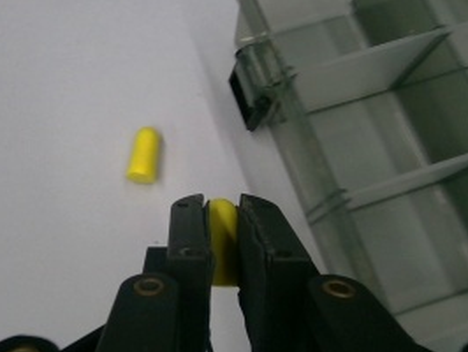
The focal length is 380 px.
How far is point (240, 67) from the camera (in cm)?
15.6
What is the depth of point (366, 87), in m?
0.169
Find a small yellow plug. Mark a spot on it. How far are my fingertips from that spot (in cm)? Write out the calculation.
Where the fingertips would meet: at (212, 219), depth ≈ 11.2 cm
Small yellow plug: at (224, 238), depth ≈ 9.0 cm
Ahead = object depth − fingertip depth = 9.0 − 11.2 = -2.2 cm
Right of the fingertips ≈ 0.1 cm
Down from the fingertips ≈ 0.3 cm
Straight-line distance = √(ahead² + right² + down²) = √((-2.2)² + 0.1² + 0.3²) = 2.2 cm
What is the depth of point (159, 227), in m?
0.166
